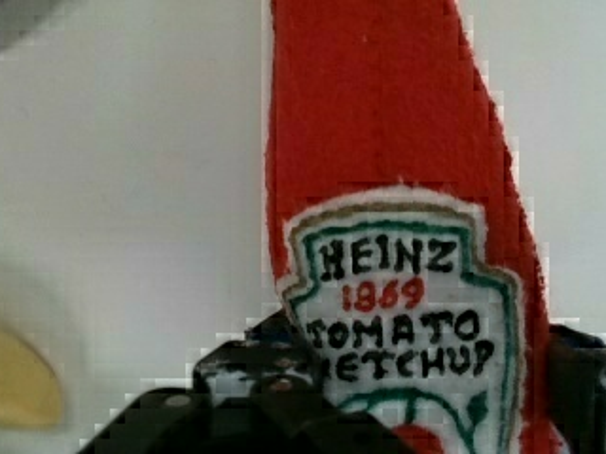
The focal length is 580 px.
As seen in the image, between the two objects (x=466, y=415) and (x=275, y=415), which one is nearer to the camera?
(x=275, y=415)

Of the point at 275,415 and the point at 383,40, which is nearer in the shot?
the point at 275,415

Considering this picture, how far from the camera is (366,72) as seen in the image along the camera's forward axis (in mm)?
140

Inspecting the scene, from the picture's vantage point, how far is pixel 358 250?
136 millimetres

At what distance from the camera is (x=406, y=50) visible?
142 millimetres

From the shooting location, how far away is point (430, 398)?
136 millimetres

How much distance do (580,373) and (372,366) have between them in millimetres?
45

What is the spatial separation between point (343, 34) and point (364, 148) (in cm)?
2.9

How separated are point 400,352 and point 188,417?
0.185 ft

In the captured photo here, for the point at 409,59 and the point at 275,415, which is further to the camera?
the point at 409,59

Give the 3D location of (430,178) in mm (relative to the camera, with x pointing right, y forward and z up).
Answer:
(30, 137, 11)

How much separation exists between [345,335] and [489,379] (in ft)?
0.12

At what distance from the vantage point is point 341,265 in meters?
0.14

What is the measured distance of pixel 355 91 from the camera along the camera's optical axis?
14.0 centimetres

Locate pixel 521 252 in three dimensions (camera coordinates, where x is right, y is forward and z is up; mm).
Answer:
(52, 142, -6)

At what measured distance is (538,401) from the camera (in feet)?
0.48

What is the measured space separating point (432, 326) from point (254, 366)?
0.04 m

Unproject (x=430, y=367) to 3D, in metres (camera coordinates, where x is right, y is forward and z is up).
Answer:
(0.030, 0.137, -0.033)

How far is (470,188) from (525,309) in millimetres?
32

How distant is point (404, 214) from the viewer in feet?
0.45

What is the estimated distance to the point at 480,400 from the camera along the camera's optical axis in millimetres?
138
